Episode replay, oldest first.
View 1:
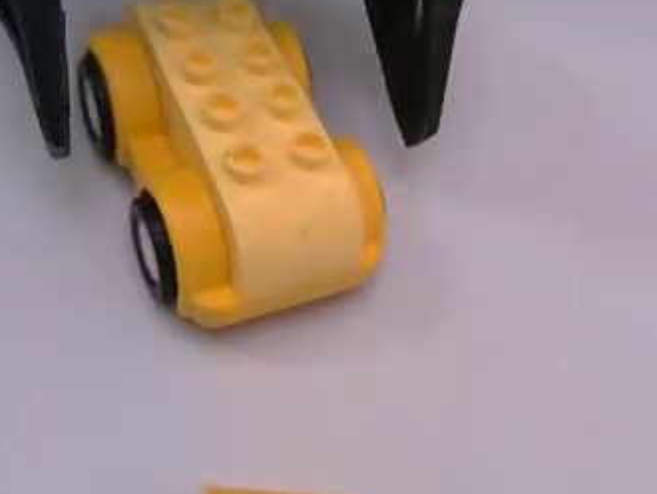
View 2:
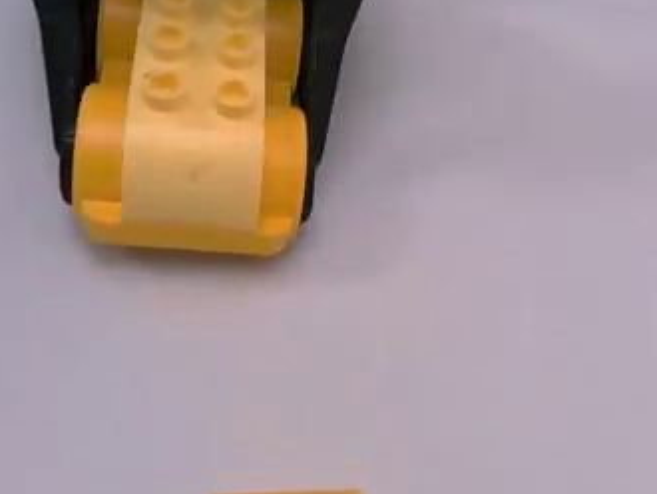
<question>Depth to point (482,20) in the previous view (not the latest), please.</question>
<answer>approximately 0.298 metres</answer>
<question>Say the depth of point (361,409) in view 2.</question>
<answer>approximately 0.191 metres</answer>
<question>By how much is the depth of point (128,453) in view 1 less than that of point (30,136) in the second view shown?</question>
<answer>0.048 metres</answer>
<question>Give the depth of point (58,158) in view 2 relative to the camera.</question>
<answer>approximately 0.224 metres</answer>
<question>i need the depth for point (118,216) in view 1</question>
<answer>approximately 0.214 metres</answer>
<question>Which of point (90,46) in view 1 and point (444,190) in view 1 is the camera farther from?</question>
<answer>point (444,190) in view 1</answer>
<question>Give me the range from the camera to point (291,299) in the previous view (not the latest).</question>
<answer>approximately 0.192 metres</answer>
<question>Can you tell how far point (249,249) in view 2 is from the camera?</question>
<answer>approximately 0.199 metres</answer>
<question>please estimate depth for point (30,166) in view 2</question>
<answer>approximately 0.222 metres</answer>
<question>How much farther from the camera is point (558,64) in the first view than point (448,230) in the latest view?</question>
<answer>0.065 metres</answer>
